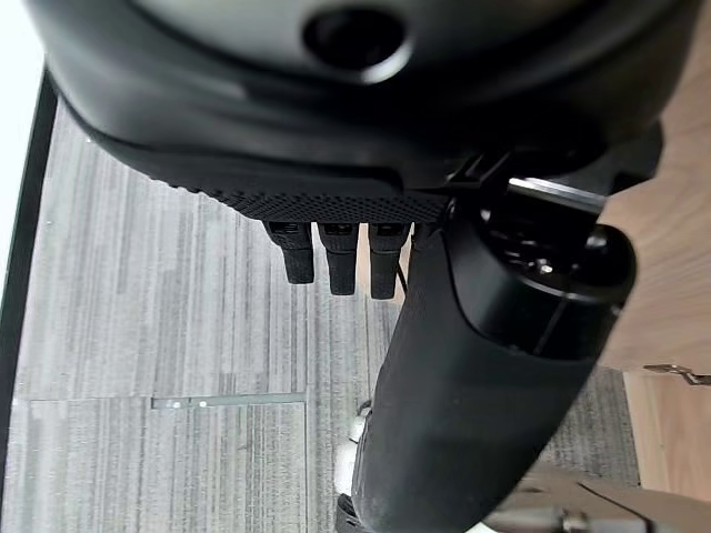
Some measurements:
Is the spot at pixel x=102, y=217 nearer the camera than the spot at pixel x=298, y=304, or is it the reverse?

The spot at pixel x=298, y=304.

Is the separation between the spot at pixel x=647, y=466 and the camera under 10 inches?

Nope.

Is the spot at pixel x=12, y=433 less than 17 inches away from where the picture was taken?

Nope.

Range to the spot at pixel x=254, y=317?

26 inches.

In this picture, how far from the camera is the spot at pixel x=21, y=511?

26 inches.

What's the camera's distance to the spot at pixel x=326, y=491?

23 inches.

